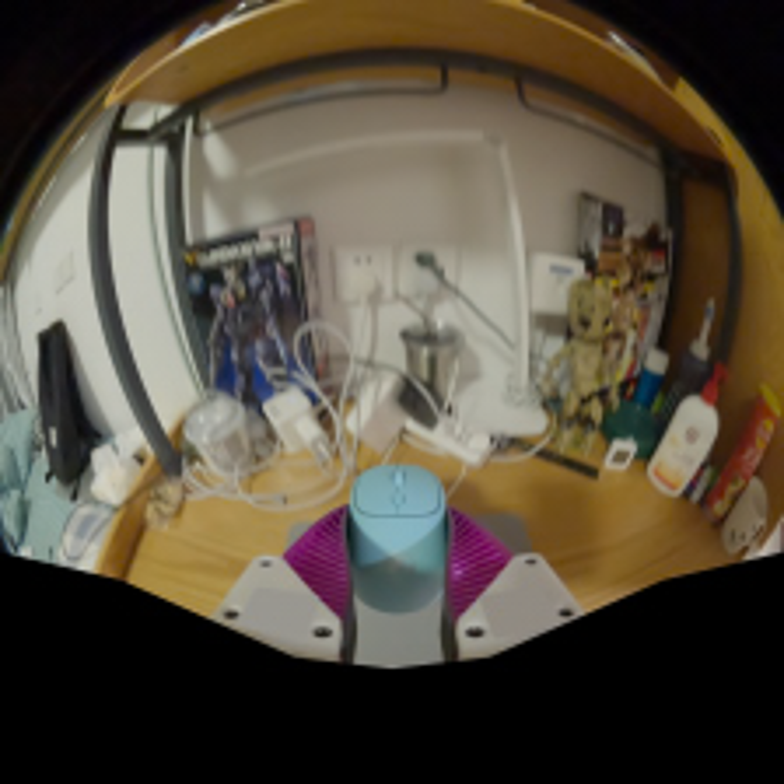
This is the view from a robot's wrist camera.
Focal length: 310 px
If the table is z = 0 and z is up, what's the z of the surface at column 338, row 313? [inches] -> 5.9 in
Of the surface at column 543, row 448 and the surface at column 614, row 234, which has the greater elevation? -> The surface at column 614, row 234
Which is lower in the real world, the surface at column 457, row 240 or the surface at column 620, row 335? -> The surface at column 620, row 335
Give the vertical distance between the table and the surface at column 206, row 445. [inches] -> 2.7 in
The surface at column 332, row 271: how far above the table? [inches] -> 8.6 in
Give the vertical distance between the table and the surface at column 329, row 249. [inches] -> 9.9 in
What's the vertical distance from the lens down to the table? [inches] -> 11.7 in
